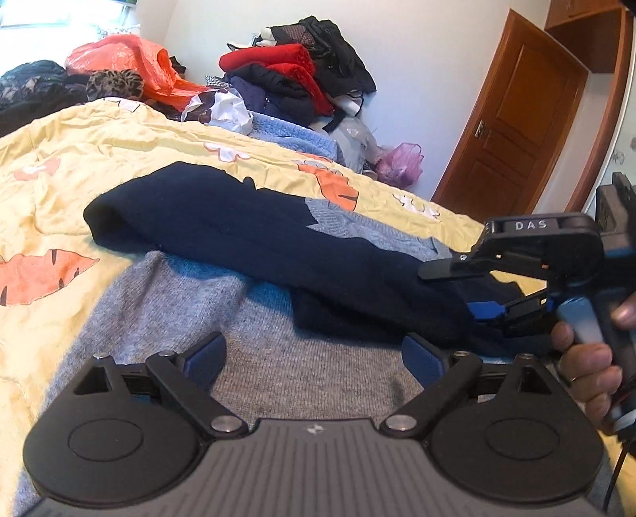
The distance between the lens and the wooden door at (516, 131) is 175.5cm.
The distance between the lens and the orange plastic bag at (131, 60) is 52.4cm.
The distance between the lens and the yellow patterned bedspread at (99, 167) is 23.7cm.
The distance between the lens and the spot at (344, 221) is 32.7cm.
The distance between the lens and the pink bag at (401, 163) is 180.9cm.
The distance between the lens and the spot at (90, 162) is 23.9cm.
